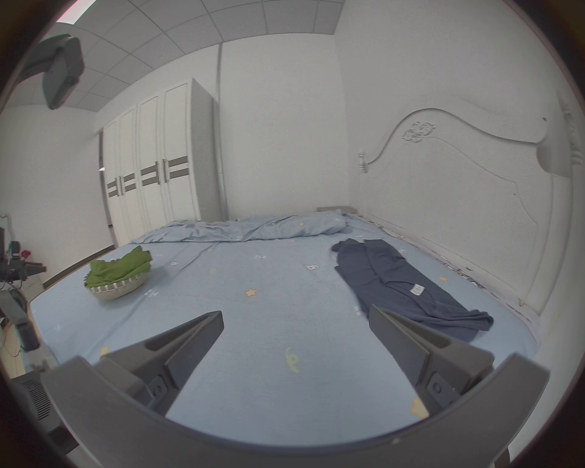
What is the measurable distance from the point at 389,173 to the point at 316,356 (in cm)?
102.8

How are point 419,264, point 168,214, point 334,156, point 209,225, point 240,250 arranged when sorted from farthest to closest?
point 334,156, point 168,214, point 209,225, point 240,250, point 419,264

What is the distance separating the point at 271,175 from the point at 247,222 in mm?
972

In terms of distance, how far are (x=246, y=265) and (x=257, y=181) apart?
146.4cm

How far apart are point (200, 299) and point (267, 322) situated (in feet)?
0.714

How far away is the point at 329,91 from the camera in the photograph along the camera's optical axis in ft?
4.797

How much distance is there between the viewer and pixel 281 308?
1.193 ft

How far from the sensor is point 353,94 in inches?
47.14

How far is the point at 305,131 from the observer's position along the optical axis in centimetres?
164.3

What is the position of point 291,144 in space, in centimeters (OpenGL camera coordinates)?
(0.3, 104.8, -169.2)

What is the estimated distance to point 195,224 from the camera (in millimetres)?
1072

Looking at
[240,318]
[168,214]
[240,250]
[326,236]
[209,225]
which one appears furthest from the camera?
[168,214]

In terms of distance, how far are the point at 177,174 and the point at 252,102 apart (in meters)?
1.208

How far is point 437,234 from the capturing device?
1.727 ft

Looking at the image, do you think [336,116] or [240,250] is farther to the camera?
[336,116]

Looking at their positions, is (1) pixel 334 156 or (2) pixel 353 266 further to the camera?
(1) pixel 334 156

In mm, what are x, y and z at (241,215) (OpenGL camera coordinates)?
(-631, 248, -1936)

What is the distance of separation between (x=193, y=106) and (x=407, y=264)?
205.1 cm

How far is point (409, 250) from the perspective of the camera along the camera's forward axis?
23.56 inches

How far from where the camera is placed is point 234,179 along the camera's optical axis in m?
1.810

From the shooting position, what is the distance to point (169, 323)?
0.967 ft

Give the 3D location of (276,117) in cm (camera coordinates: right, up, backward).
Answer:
(-17.9, 137.1, -159.0)
